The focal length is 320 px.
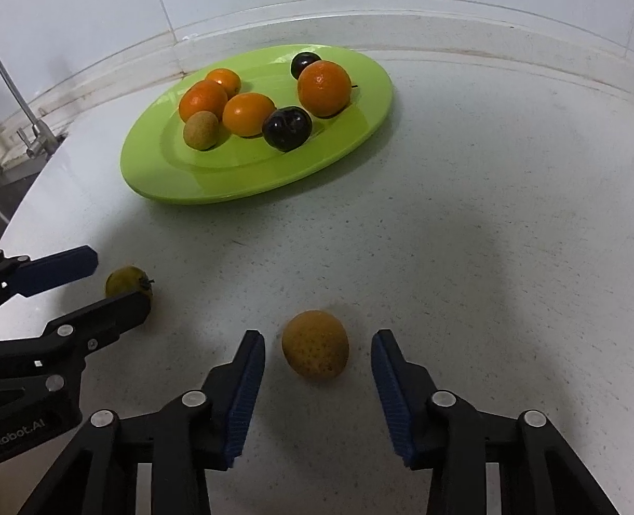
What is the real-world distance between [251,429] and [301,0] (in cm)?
37.4

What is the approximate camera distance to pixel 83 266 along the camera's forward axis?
148 mm

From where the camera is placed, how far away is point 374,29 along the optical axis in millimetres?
271

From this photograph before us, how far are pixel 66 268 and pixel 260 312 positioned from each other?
0.114 meters

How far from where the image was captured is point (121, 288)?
13.9 cm

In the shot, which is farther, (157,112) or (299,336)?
(157,112)

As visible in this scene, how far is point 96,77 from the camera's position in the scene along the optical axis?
32.2cm

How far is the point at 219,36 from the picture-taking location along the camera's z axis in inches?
11.27

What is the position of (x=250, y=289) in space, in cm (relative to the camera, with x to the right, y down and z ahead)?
(-3.3, 1.6, 15.5)

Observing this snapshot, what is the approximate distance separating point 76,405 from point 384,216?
16.5cm

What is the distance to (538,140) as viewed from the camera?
7.40 inches

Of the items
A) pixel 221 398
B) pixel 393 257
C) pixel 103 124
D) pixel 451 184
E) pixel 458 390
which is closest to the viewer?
pixel 221 398

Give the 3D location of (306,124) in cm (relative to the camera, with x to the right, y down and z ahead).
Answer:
(-0.7, -8.1, 18.4)

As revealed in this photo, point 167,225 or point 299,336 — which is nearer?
point 299,336

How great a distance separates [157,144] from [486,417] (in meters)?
0.268

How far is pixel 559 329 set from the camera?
118 mm

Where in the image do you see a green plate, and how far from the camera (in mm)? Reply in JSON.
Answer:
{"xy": [147, 175], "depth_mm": 195}

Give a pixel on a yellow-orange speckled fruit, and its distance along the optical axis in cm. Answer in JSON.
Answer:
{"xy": [315, 344], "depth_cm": 11.4}

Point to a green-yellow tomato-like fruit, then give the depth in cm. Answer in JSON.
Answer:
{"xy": [125, 282], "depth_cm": 14.1}

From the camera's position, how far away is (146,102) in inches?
12.14

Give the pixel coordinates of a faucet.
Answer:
[9, 87]
